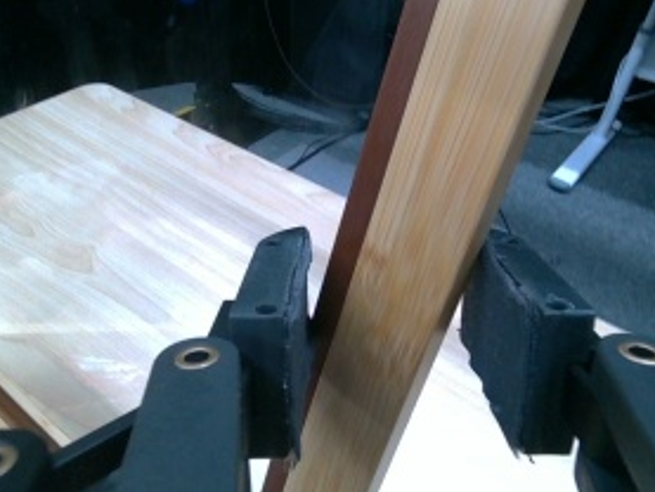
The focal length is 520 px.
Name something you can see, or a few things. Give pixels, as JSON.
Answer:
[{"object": "rail", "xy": [457, 126]}]

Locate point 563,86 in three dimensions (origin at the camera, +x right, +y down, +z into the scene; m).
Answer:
(0.887, -0.598, 1.877)

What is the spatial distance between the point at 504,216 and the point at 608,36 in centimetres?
82.1

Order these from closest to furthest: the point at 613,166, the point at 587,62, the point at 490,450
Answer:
the point at 490,450 → the point at 613,166 → the point at 587,62

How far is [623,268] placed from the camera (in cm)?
130.3

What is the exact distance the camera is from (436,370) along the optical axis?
0.320m

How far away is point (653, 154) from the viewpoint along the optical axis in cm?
169.2

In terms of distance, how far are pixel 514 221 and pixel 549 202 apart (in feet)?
0.523

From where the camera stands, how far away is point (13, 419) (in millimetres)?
199

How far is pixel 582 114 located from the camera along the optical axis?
5.923 feet

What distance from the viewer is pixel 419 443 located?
28.6cm

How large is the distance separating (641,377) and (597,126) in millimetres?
1909

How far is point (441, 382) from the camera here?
0.314 meters

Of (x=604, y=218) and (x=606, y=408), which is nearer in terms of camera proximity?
(x=606, y=408)

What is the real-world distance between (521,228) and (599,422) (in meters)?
1.429

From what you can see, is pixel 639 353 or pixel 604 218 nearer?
pixel 639 353

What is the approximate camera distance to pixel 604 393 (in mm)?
65

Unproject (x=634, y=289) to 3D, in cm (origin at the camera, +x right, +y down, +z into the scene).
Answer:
(76.4, 10.9, 125.1)
